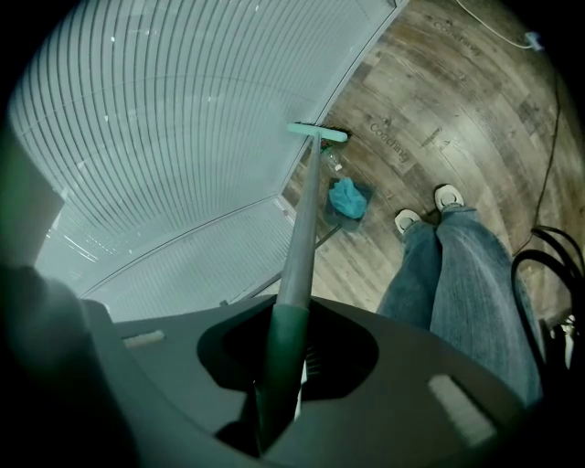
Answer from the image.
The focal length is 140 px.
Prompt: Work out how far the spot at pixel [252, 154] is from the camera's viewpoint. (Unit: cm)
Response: 55.1 cm.

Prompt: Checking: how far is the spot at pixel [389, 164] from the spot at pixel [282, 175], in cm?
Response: 61.5 cm.

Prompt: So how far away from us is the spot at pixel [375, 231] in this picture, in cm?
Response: 66.8 cm.

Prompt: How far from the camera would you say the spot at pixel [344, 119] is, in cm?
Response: 51.7 cm.

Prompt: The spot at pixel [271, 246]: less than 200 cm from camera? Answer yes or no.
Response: Yes.

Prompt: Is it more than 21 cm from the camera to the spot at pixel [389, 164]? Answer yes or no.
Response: Yes.

